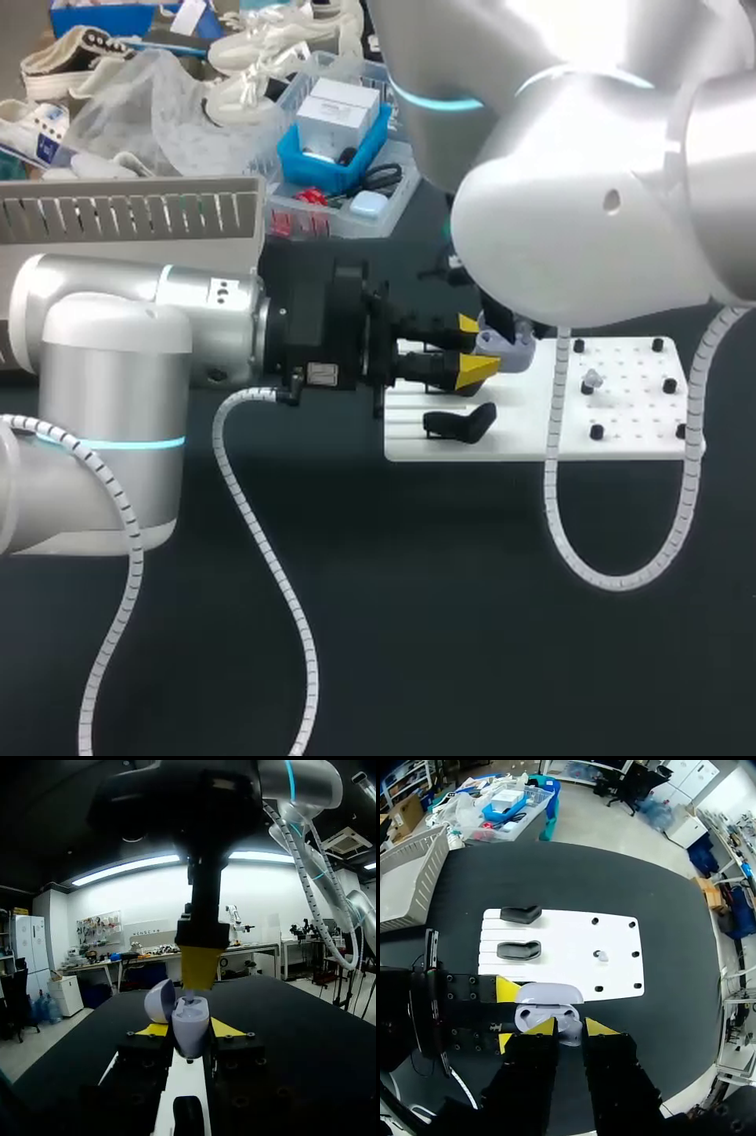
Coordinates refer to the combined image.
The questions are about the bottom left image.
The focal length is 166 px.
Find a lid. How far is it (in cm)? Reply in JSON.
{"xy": [159, 999], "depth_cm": 10.2}
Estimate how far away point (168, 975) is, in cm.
310.3
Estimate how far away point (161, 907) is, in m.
3.030
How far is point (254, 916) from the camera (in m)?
3.032
